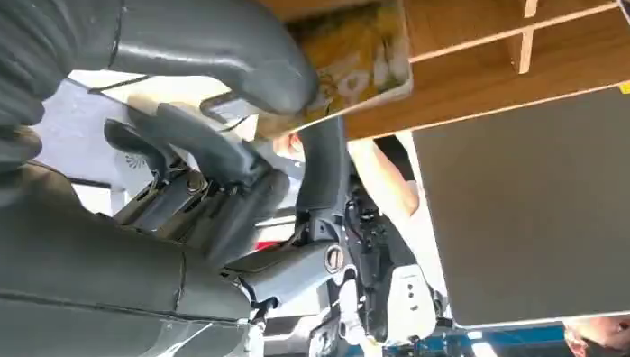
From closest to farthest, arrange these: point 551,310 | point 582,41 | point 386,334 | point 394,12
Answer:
point 394,12
point 582,41
point 551,310
point 386,334

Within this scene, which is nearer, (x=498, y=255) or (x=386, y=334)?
(x=498, y=255)

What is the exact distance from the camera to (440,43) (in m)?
0.130

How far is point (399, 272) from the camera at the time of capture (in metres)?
2.028

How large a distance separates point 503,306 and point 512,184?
8.0cm

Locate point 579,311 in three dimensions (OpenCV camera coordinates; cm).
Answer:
(14.9, 7.5, 22.1)

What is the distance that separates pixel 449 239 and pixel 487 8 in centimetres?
16.3

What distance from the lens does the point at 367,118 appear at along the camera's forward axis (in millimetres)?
165

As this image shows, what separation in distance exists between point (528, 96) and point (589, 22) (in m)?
0.037

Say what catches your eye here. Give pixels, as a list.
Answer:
- yellow-patterned card [360,52]

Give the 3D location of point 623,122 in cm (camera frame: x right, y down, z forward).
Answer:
(20.6, -3.8, 26.0)

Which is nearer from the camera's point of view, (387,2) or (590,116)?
(387,2)

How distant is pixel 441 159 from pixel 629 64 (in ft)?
0.478

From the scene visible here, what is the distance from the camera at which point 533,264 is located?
9.35 inches

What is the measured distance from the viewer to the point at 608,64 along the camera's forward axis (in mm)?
142

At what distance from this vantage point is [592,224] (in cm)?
23.9

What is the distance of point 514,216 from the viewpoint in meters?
0.252

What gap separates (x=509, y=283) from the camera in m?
0.236
